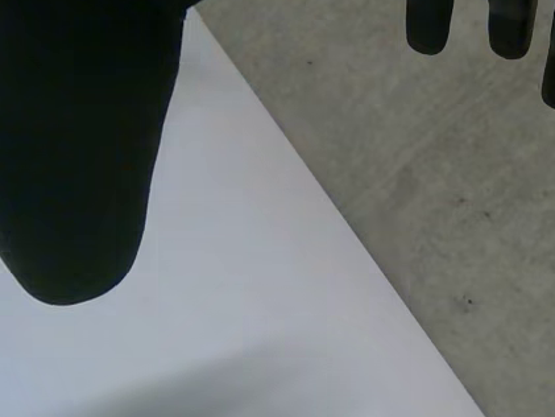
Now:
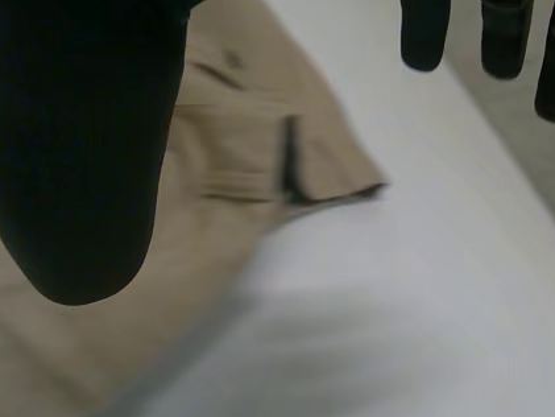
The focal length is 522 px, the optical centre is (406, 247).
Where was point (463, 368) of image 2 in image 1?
[220, 382]
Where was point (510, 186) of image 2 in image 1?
[295, 187]
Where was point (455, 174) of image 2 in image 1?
[229, 180]
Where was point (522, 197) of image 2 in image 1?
[308, 197]
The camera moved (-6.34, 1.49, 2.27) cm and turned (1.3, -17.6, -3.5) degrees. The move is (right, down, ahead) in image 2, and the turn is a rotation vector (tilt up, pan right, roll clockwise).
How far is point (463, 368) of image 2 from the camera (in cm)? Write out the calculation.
In image 1: (220, 382)
Lens distortion: small
Without the rotation = (220, 382) rotated by (-1.3, 17.6, 3.5) degrees = (379, 380)
Parallax in x = 379 - 463 = -84 px
Pixels from centre = 379 - 406 = -27 px
Depth = (focal length * move right - pixels from centre * move ahead) / parallax = (522 * (-6.34) - (-27) * 2.27) / (-84) = (-3309.48 - (-61.29)) / (-84) = -3248.19 / (-84) = 38.7 cm
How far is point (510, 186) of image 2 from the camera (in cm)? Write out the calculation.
In image 1: (295, 187)
Lens distortion: small
Without the rotation = (295, 187) rotated by (-1.3, 17.6, 3.5) degrees = (461, 198)
Parallax in x = 461 - 510 = -49 px
Pixels from centre = 461 - 406 = 55 px
Depth = (focal length * move right - pixels from centre * move ahead) / parallax = (522 * (-6.34) - 55 * 2.27) / (-49) = (-3309.48 - 124.85) / (-49) = -3434.33 / (-49) = 70.1 cm
